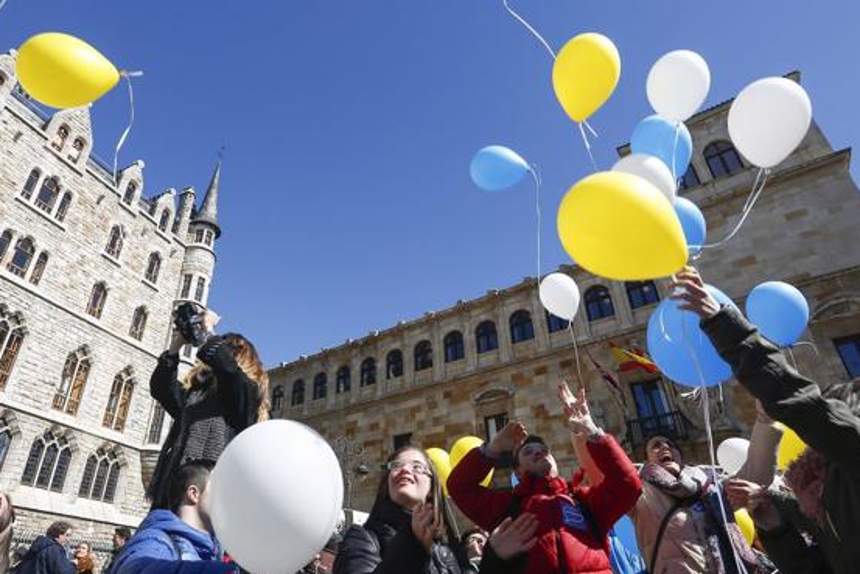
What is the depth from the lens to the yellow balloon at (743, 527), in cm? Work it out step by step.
Edge pixels: (735, 510), (753, 545)
Physical span across the view ≈ 36.9 cm
Span in the image = √((753 - 735)² + (545 - 510)²) = 39 px
Focal length ≈ 450 px
Distance = focal length × physical span / span in the image = 450 × 36.9 / 39 = 425.8 cm
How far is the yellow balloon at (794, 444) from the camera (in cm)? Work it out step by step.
Edge pixels: (784, 425), (783, 471)
Physical span across the view ≈ 37.4 cm
Span in the image = √((784 - 783)² + (471 - 425)²) = 46 px
Distance = focal length × physical span / span in the image = 450 × 37.4 / 46 = 365.9 cm
